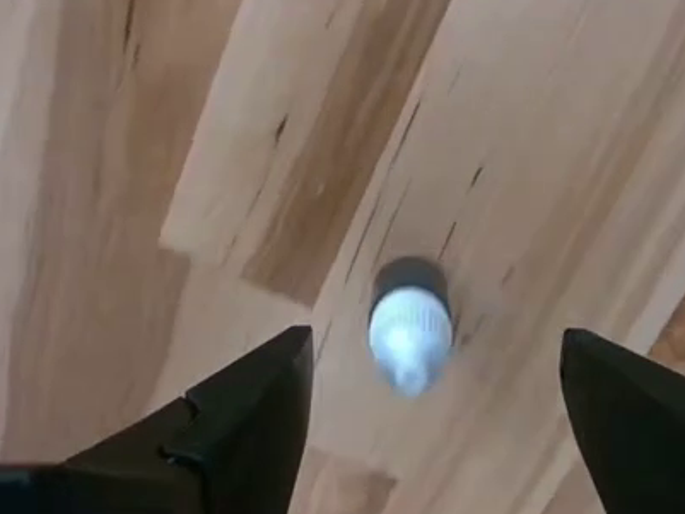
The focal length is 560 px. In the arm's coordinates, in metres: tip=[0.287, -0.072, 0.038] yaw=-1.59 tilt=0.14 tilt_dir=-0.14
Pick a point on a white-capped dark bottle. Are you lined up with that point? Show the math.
White-capped dark bottle: at (409, 328)
Going straight down, the gripper lands at: (448, 357)
Gap right in the image ≈ -0.007 m
Gap up in the image ≈ 0.006 m
Image right, in the arm's axes = (cos(yaw), sin(yaw)) = (cos(-1.59), sin(-1.59)) = (-0.019, -1.000)
Image up, in the arm's axes = (-sin(yaw), cos(yaw)) = (1.000, -0.019)
Move = gap right · image right + gap up · image up = -0.007 · (-0.019, -1.000) + 0.006 · (1.000, -0.019) = (0.006, 0.007) m
New position = tip + move = (0.287, -0.072) + (0.006, 0.007) = (0.293, -0.065) m
Length of the move = √(0.006² + 0.007²) = 0.009 m
Lined up (within 0.02 m)? 0.009 < 0.02, so yes
